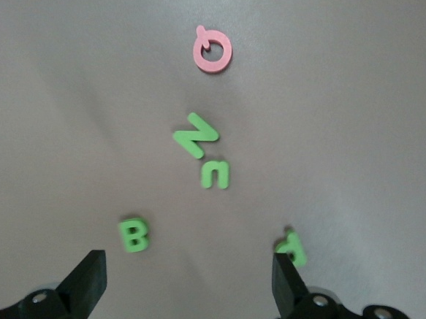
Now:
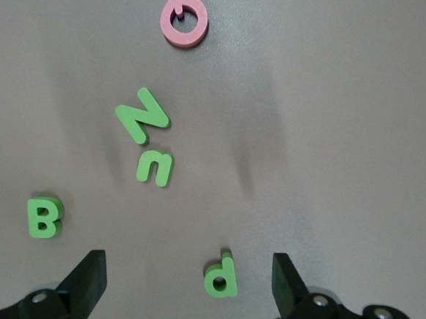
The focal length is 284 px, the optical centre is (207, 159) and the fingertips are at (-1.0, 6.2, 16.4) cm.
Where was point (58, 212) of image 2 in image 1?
[146, 228]
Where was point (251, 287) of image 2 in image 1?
[316, 255]
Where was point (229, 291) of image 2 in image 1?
[299, 260]
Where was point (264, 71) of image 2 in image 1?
[286, 75]
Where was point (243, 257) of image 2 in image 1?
[305, 230]
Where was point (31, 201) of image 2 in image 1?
[121, 224]
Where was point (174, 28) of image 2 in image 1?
[205, 60]
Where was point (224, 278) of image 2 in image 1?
[293, 250]
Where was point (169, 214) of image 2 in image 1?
[235, 209]
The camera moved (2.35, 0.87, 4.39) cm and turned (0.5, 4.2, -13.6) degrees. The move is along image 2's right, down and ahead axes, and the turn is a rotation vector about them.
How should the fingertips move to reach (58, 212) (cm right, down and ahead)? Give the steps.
In image 1: (146, 228)
Lens distortion: small
Corrected for the turn = (146, 228) rotated by (-0.5, -4.2, 13.6) degrees = (109, 213)
Shift in x = 109 - 58 = 51 px
Pixels from centre = 109 - 207 = -98 px
Depth = (focal length · move right - pixels from centre · move ahead) / shift = (284 · 2.35 - (-98) · 4.39) / 51 = (667.4 - (-430.22)) / 51 = 1097.62 / 51 = 21.5 cm
Right of the camera = (x - centre x) · depth / focal length = (58 - 207) · 21.5 / 284 = -11.3 cm
Down from the camera = (y - centre y) · depth / focal length = (212 - 159) · 21.5 / 284 = 4.0 cm
From the fingertips = (right, down, depth) - fingertips = (-11.3, 4.0, 21.5) - (-1.0, 6.2, 16.4) = (-10.3, -2.2, 5.1) cm
Would closing now pinch that exact spot? no
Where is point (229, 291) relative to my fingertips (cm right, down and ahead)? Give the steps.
In image 1: (299, 260)
Lens distortion: small
Corrected for the turn = (299, 260) rotated by (-0.5, -4.2, 13.6) degrees = (251, 277)
Shift in x = 251 - 229 = 22 px
Pixels from centre = 251 - 207 = 44 px
Depth = (focal length · move right - pixels from centre · move ahead) / shift = (284 · 2.35 - 44 · 4.39) / 22 = (667.4 - 193.16) / 22 = 474.24 / 22 = 21.6 cm
Right of the camera = (x - centre x) · depth / focal length = (229 - 207) · 21.6 / 284 = 1.7 cm
Down from the camera = (y - centre y) · depth / focal length = (291 - 159) · 21.6 / 284 = 10.0 cm
From the fingertips = (right, down, depth) - fingertips = (1.7, 10.0, 21.6) - (-1.0, 6.2, 16.4) = (2.7, 3.8, 5.2) cm
Would closing now pinch that exact spot? no
